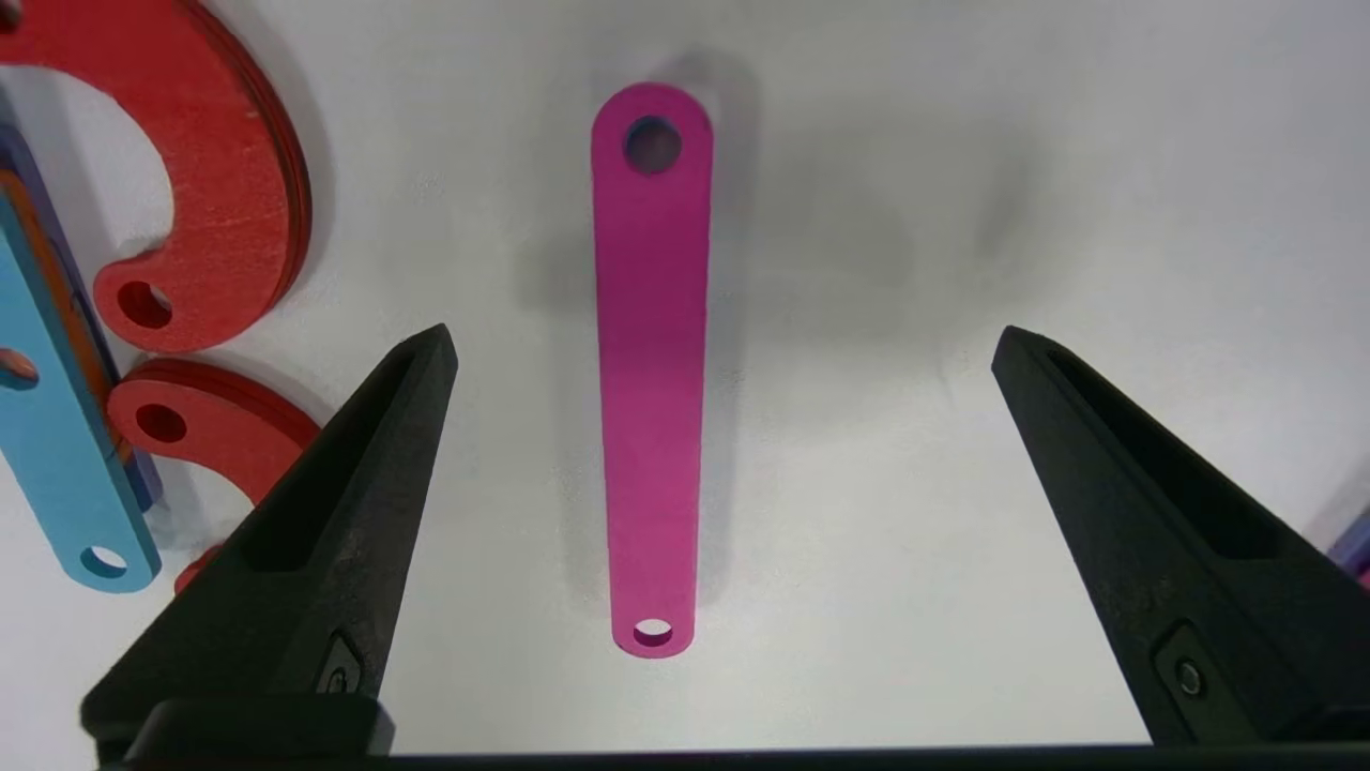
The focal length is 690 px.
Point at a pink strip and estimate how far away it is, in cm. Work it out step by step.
Location: (650, 364)
Edge pixels: (599, 371), (703, 371)
Apparent span = 703 - 599 = 104 px
Physical span ≈ 2.0 cm
Depth = focal length * physical span / apparent span = 690 * 2.0 / 104 = 13.3 cm
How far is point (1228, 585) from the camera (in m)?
0.07
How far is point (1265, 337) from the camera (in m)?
0.14
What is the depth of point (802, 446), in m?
0.15
